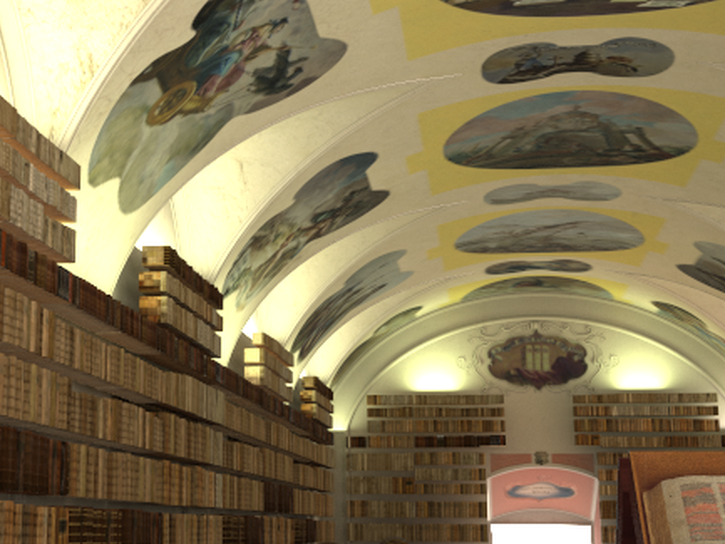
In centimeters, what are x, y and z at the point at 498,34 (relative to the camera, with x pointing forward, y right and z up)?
(1818, 164, 289)

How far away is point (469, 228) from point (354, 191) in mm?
6615

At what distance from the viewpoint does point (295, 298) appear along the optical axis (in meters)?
28.9

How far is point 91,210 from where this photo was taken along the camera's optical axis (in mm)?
15245

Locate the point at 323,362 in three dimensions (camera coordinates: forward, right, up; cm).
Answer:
(3686, -97, -221)

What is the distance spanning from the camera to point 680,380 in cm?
3821

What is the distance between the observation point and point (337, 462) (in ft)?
126

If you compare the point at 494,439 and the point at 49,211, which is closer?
the point at 49,211

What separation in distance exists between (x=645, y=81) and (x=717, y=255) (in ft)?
33.2

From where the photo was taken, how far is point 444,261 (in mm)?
32671

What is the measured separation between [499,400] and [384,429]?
294 cm

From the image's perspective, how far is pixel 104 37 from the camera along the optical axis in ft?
43.9

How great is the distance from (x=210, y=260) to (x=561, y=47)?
5939 millimetres

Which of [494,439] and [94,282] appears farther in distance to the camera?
[494,439]

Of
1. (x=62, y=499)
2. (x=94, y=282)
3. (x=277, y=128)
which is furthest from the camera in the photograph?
(x=277, y=128)

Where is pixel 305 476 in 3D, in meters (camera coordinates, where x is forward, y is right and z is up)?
(30.67, -1.18, -4.15)

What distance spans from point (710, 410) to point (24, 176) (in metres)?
27.9

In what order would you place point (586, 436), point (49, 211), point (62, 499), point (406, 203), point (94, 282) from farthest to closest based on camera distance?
1. point (586, 436)
2. point (406, 203)
3. point (94, 282)
4. point (62, 499)
5. point (49, 211)

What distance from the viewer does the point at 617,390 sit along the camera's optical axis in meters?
38.3

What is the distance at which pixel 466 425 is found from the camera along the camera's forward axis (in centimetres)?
3760

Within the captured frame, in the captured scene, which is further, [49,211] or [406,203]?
[406,203]

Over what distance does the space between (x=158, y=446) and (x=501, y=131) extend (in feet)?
28.0

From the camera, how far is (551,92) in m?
21.0
